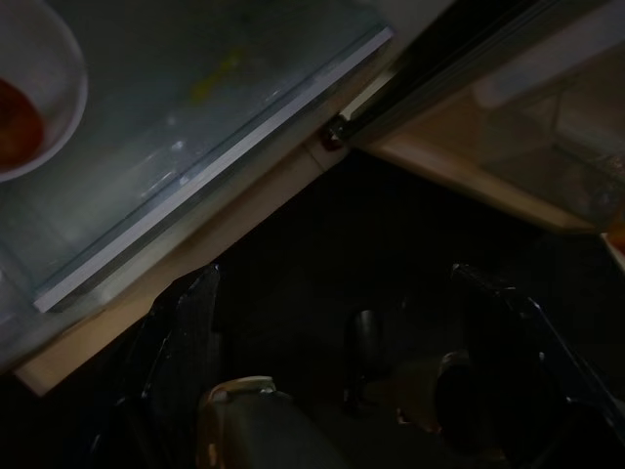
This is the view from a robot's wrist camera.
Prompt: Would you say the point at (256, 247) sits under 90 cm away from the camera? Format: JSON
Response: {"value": true}

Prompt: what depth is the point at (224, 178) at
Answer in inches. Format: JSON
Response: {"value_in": 15.3}

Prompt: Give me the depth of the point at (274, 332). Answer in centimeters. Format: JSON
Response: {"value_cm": 67.7}

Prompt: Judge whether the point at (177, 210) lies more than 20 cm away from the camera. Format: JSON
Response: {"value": true}

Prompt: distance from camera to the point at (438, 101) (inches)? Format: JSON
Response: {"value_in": 19.2}

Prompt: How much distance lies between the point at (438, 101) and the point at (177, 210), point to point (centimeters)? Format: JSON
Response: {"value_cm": 33.4}

